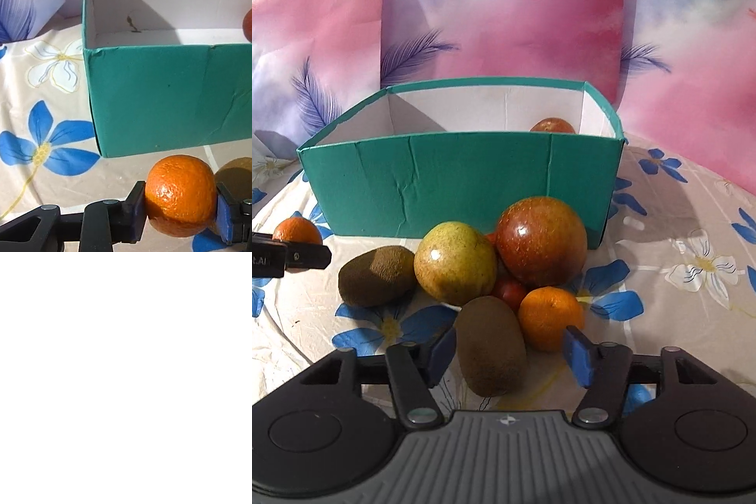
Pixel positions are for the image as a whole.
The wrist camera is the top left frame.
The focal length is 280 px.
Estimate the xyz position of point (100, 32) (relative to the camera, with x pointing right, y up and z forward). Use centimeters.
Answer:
(-3.8, 12.7, 37.5)

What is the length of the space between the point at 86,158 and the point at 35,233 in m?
0.17

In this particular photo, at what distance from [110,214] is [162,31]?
328 mm

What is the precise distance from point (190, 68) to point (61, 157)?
5.42 inches

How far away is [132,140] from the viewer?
0.23m

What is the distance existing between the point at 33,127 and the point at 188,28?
0.836ft

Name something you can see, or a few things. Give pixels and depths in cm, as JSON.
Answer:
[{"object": "teal box", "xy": [216, 95], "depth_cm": 19.9}, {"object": "orange tangerine", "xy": [181, 193], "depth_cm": 11.7}]

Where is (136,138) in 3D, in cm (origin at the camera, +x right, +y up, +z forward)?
(0.8, -1.0, 23.0)

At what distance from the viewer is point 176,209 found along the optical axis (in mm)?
117

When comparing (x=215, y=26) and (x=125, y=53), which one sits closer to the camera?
(x=125, y=53)

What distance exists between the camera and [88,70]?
0.17 m

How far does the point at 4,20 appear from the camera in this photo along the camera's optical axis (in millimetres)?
353

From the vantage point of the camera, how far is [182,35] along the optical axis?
36.9 cm

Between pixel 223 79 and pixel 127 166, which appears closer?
pixel 223 79

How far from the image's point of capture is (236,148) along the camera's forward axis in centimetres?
24.5

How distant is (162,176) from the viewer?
0.12 metres

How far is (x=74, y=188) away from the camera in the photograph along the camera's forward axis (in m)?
0.23

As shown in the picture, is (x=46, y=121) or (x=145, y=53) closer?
(x=145, y=53)
